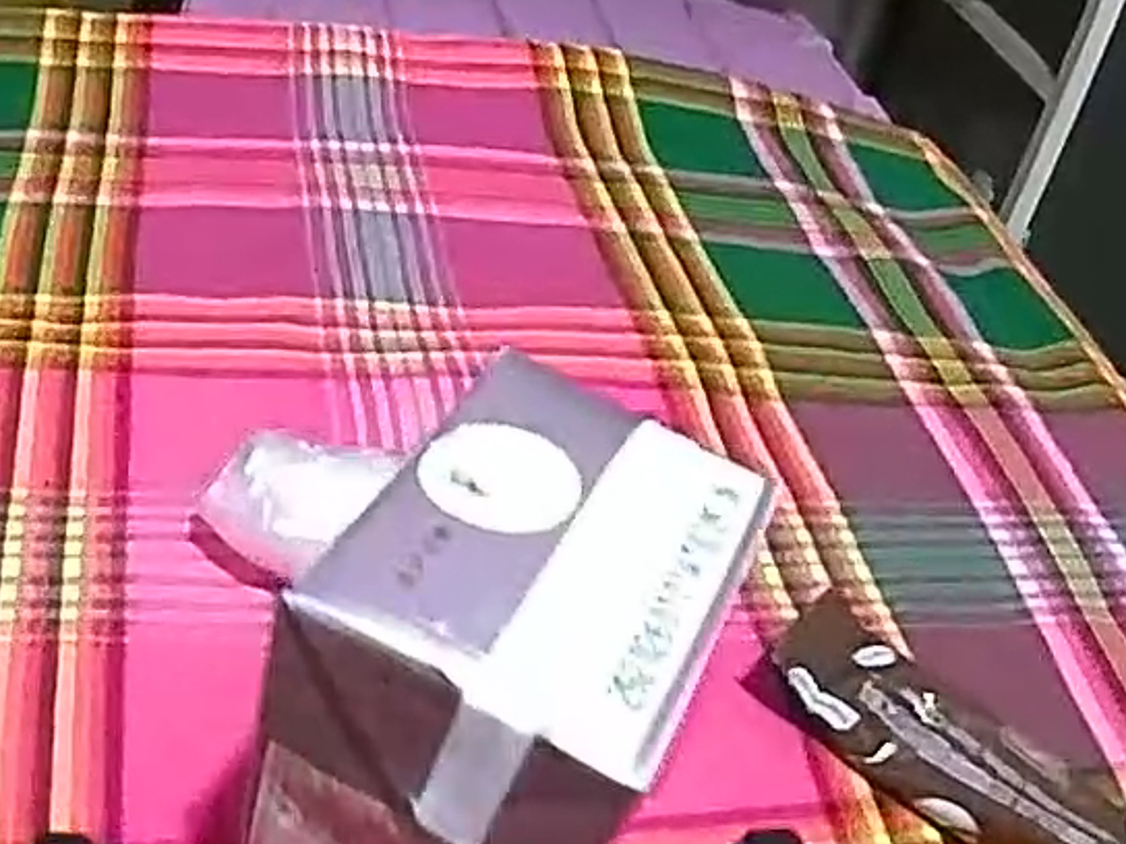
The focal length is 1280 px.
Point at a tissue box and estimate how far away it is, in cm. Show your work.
Location: (489, 658)
Edge pixels: (277, 606), (640, 796)
Apparent size = sqrt((640 - 277)**2 + (796 - 606)**2) = 410 px
Real size ~ 3.6 cm
Depth = focal length * real size / apparent size = 1280 * 3.6 / 410 = 11.2 cm
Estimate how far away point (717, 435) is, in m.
0.260
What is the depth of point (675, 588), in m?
0.122
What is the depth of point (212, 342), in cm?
25.3
